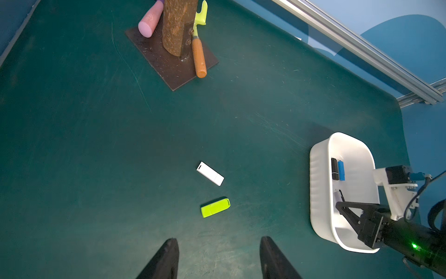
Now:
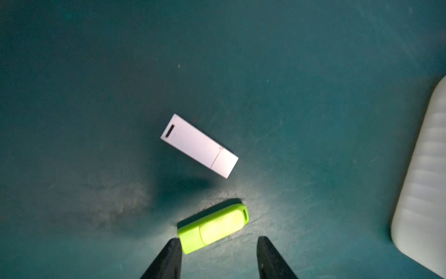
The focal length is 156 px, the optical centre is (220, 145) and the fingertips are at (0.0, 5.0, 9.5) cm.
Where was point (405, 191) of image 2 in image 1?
[310, 199]
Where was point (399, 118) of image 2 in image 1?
[297, 164]
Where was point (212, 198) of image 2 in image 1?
[214, 195]
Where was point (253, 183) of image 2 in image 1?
[230, 190]
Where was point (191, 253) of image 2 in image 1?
[206, 217]
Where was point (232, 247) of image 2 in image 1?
[223, 219]
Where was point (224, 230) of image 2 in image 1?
[220, 208]
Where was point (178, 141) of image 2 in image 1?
[202, 170]
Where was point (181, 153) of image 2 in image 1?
[202, 176]
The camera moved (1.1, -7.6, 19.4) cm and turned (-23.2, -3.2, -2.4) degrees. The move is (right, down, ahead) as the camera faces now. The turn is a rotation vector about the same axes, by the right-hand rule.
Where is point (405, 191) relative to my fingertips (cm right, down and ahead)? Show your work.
Same point in image 1: (310, 199)
Lens distortion: small
With the camera's turn undone = (310, 199) rotated by (23.2, 3.2, 2.4) degrees = (315, 138)
Parallax in x = 315 − 405 = -90 px
Pixels from centre = 315 − 220 = 95 px
Depth = (focal length × move right − pixels from centre × move ahead) / parallax = (156 × 1.1 − 95 × 19.4) / (-90) = (171.6 − 1843) / (-90) = -1671.4 / (-90) = 18.6 cm
Right of the camera ≈ 22.2 cm
Down from the camera ≈ 5.1 cm
From the fingertips = (right, down, depth) − fingertips = (22.2, 5.1, 18.6) − (0.0, 5.0, 9.5) = (22.2, 0.1, 9.1) cm
If I closed now, would that point be between the fingertips? no
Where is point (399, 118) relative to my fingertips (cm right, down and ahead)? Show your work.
Same point in image 1: (297, 164)
Lens distortion: small
With the camera's turn undone = (297, 164) rotated by (23.2, 3.2, 2.4) degrees = (311, 103)
Parallax in x = 311 − 399 = -88 px
Pixels from centre = 311 − 220 = 91 px
Depth = (focal length × move right − pixels from centre × move ahead) / parallax = (156 × 1.1 − 91 × 19.4) / (-88) = (171.6 − 1765.4) / (-88) = -1593.8 / (-88) = 18.1 cm
Right of the camera ≈ 20.8 cm
Down from the camera ≈ -3.0 cm
From the fingertips = (right, down, depth) − fingertips = (20.8, -3.0, 18.1) − (0.0, 5.0, 9.5) = (20.8, -8.0, 8.6) cm
If I closed now, would that point be between the fingertips? no
